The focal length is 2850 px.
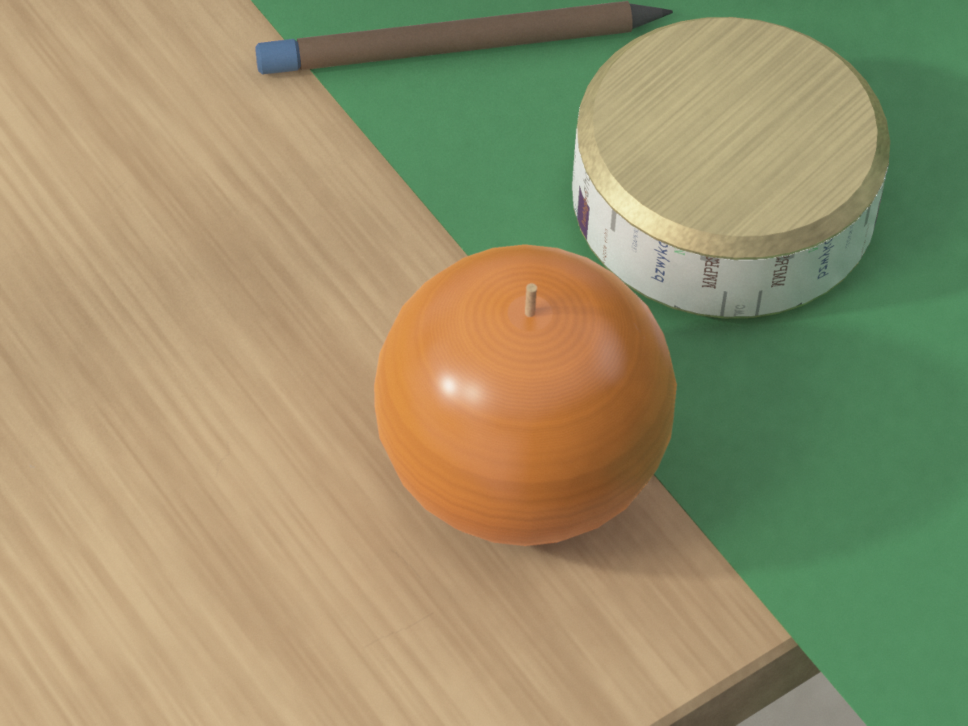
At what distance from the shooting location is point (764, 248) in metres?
0.75

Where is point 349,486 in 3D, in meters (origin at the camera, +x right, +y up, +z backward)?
(-0.035, -0.032, -0.742)

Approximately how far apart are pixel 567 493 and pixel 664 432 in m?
0.03

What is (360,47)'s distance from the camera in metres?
0.82

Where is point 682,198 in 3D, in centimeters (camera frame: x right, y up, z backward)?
(5.3, 4.4, -75.5)

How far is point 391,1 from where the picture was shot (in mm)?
840

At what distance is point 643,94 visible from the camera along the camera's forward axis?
77.5 centimetres

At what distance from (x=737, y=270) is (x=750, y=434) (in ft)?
0.14

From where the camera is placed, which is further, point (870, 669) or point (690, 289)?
point (690, 289)

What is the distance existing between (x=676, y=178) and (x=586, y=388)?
97 mm

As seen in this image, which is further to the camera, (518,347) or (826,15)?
(826,15)

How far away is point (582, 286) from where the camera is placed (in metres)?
0.70

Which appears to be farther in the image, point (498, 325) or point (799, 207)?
point (799, 207)

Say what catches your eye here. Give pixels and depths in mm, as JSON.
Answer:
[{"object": "pen", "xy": [453, 36], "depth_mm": 822}]

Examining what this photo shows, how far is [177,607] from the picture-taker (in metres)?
0.72

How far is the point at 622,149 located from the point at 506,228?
0.151 ft

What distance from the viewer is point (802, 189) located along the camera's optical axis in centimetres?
75.7

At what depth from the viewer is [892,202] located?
0.80m
